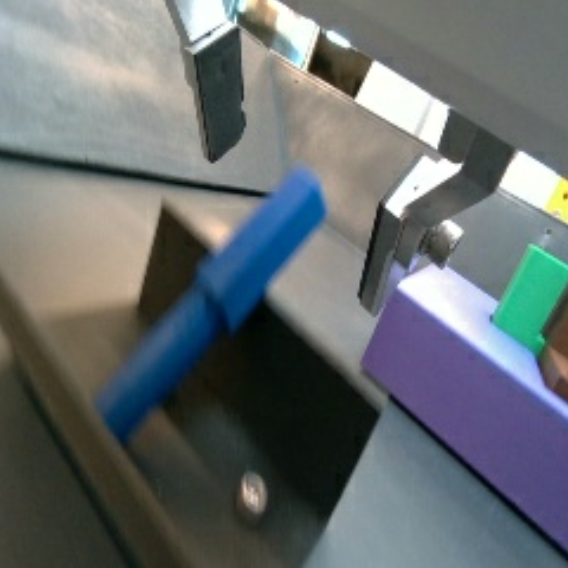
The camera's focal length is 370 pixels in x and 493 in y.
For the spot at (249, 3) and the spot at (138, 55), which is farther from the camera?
the spot at (249, 3)
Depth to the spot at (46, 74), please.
27.5 centimetres
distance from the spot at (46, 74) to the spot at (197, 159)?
16.1 centimetres
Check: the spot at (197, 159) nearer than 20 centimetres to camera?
no
